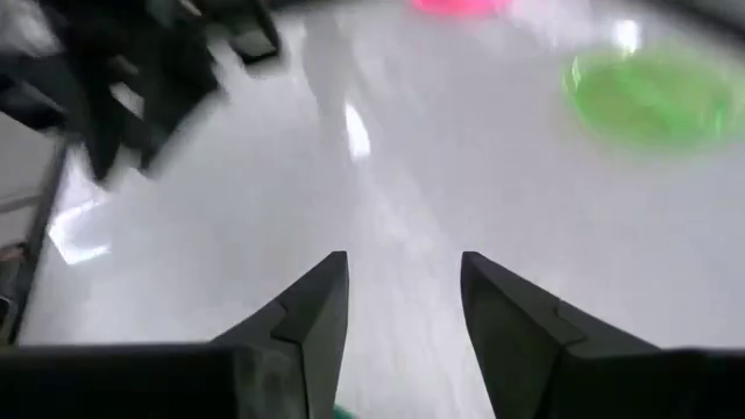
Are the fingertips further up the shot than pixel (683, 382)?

Yes.

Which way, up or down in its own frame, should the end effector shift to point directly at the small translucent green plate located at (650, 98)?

Go up.

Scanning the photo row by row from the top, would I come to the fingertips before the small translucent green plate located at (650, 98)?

No.

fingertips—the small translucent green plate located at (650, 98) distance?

I'd put it at 389 millimeters.

